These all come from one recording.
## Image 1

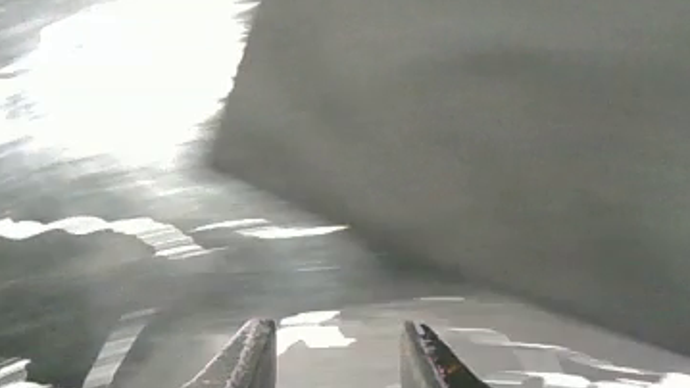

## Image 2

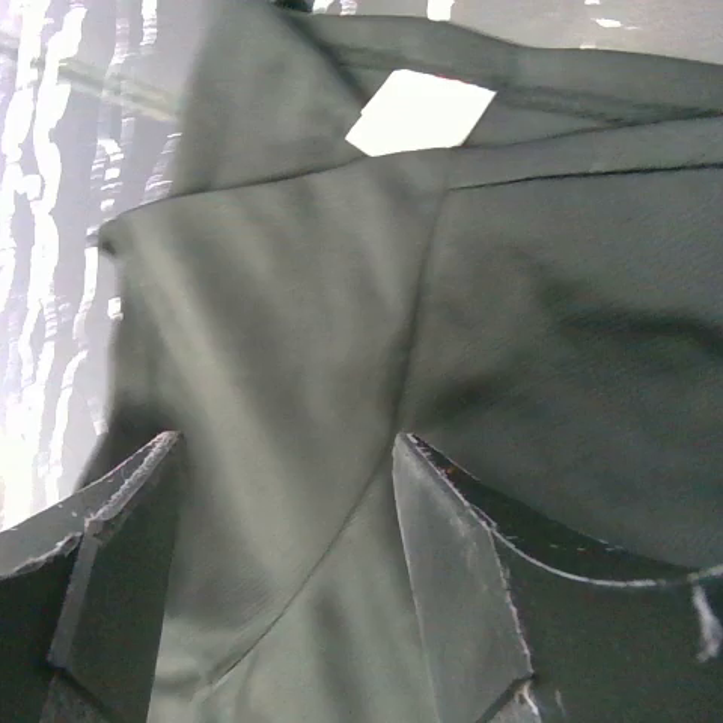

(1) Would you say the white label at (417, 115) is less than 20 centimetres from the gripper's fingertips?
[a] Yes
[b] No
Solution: [a]
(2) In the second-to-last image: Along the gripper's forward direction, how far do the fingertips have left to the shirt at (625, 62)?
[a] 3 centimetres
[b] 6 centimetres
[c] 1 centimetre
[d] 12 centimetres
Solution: [b]
